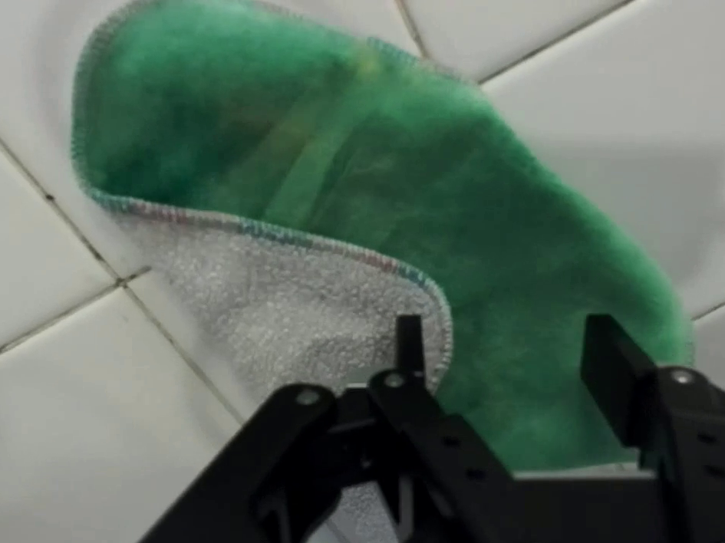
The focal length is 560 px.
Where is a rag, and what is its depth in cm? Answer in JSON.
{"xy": [370, 162], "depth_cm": 15.9}
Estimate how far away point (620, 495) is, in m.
0.091
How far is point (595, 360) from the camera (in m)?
0.158
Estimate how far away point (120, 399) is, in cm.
19.1
